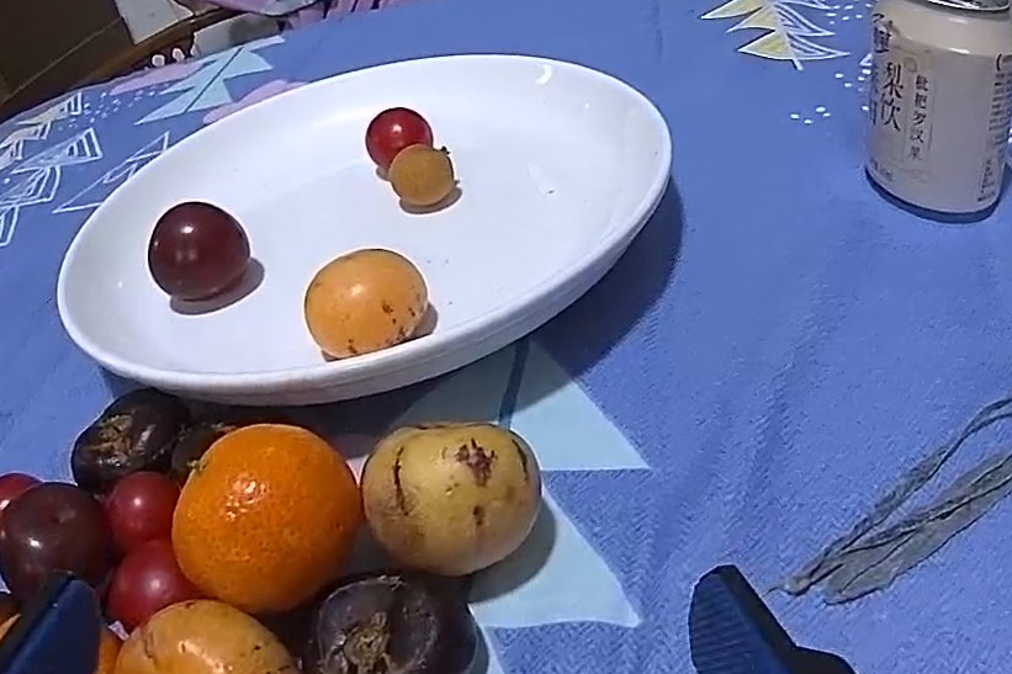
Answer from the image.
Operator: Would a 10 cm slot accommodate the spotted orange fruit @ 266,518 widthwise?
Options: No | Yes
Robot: Yes
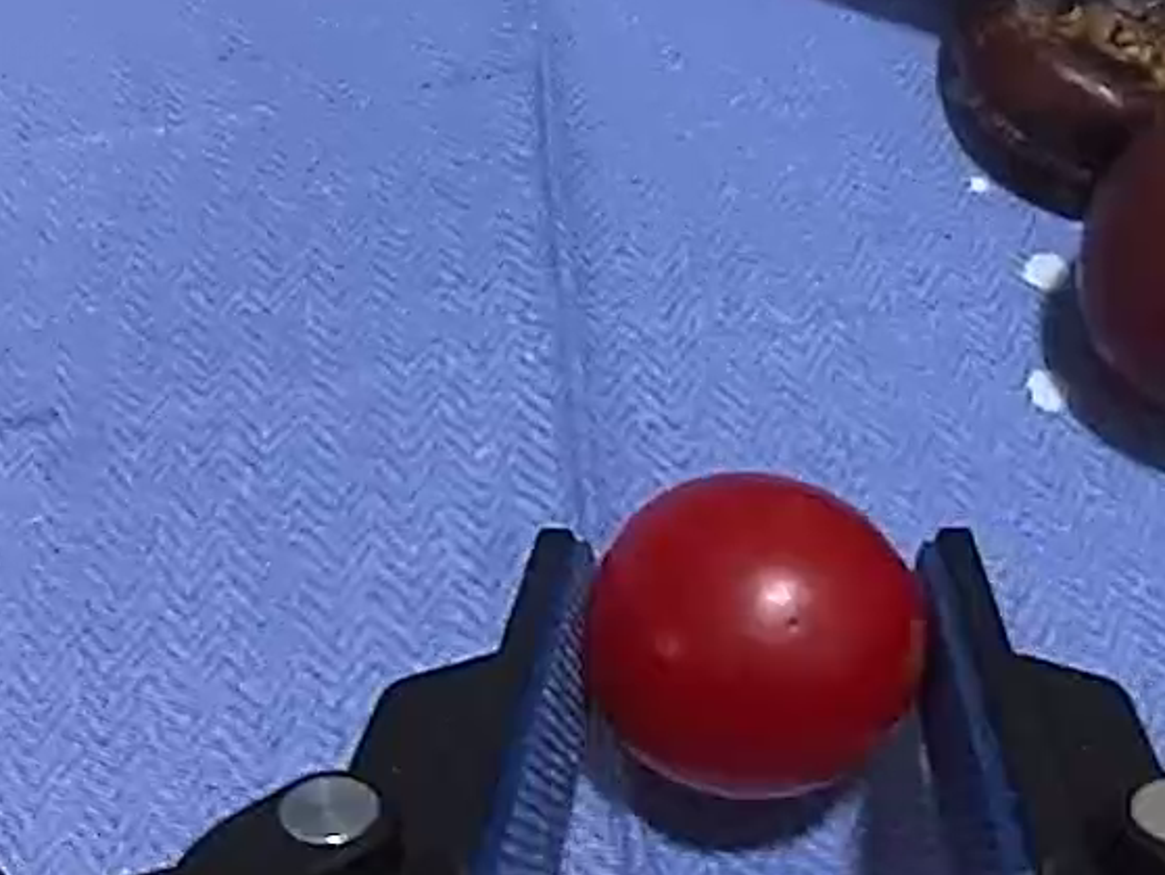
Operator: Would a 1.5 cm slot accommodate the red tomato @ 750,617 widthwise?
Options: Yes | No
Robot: No
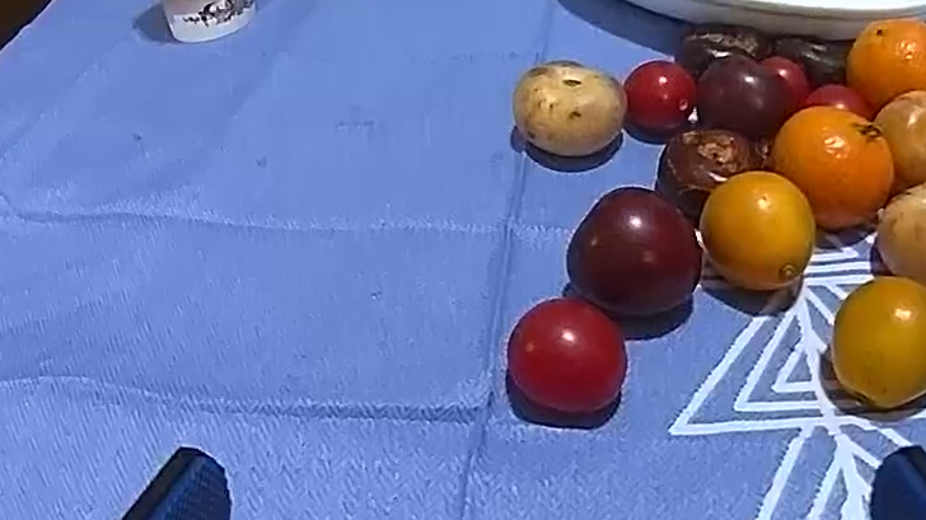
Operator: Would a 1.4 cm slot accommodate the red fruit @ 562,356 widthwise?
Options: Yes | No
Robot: No
